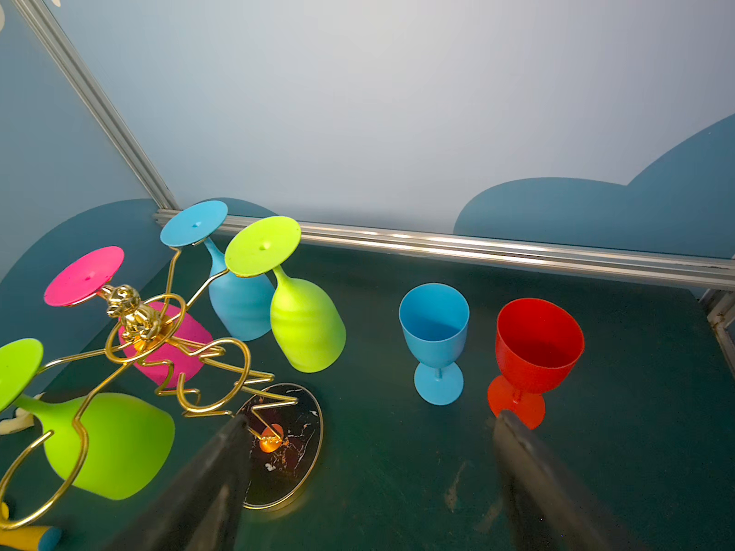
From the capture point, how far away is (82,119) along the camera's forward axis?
0.665 m

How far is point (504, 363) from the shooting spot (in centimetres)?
36.3

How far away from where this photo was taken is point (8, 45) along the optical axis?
545 mm

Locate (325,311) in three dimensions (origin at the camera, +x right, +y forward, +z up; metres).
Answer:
(-0.048, 0.361, -0.037)

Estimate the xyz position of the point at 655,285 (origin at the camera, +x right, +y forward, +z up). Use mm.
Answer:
(485, 528, -14)

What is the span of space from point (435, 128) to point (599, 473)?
48.1 centimetres

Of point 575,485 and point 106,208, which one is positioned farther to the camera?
point 106,208

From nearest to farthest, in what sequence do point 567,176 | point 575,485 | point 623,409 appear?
point 575,485 → point 623,409 → point 567,176

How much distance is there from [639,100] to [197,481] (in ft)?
1.780

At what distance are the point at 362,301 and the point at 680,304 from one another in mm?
522

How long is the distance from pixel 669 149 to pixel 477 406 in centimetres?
41.3

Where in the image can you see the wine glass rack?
[292,443]

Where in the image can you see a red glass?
(538,342)

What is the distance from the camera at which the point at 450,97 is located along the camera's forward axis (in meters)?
0.441

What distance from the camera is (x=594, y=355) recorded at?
476 millimetres

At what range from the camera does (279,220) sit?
32.0 cm

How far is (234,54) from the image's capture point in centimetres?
50.5

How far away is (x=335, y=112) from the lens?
0.517 meters

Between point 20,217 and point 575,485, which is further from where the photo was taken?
point 20,217
